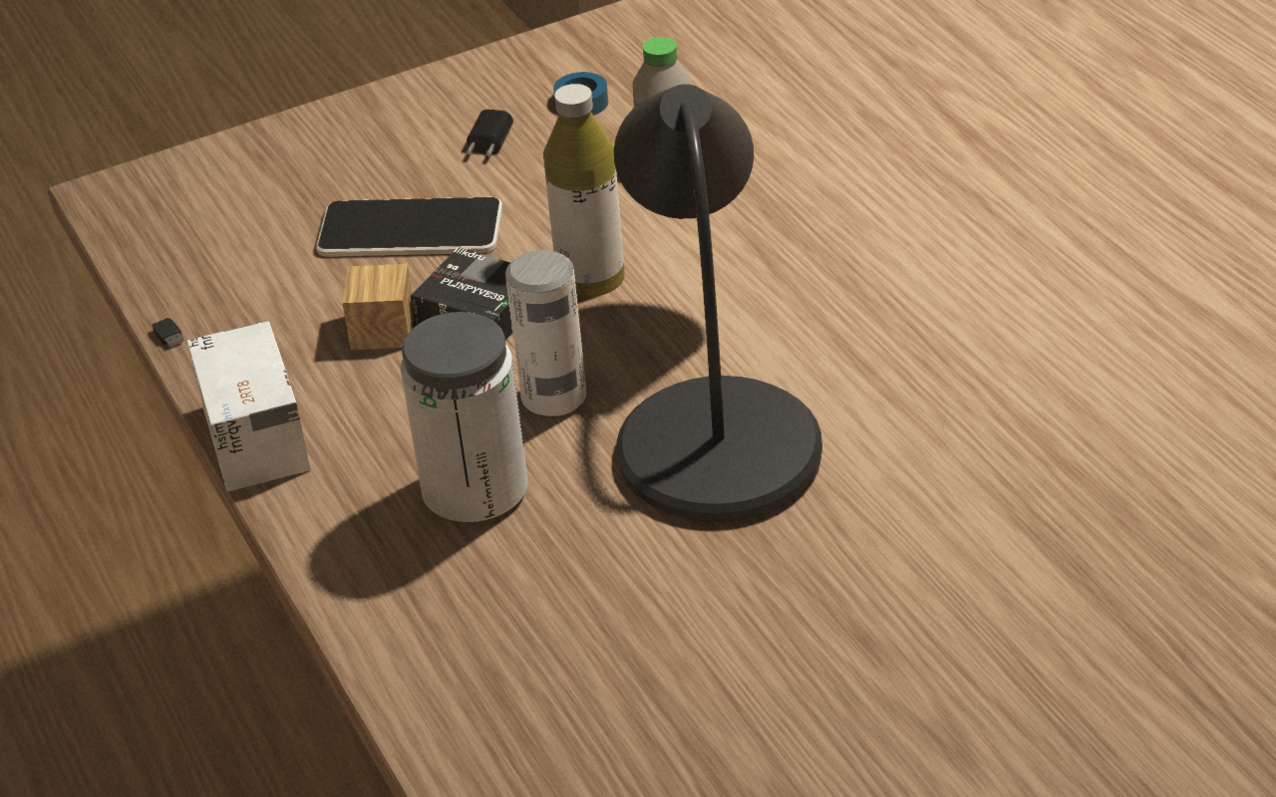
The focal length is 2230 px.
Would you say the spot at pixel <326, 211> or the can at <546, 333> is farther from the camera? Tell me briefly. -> The spot at pixel <326, 211> is further away.
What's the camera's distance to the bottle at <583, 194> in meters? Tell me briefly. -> Maybe 1.84 m.
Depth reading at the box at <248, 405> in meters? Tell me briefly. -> It's about 1.71 m away.
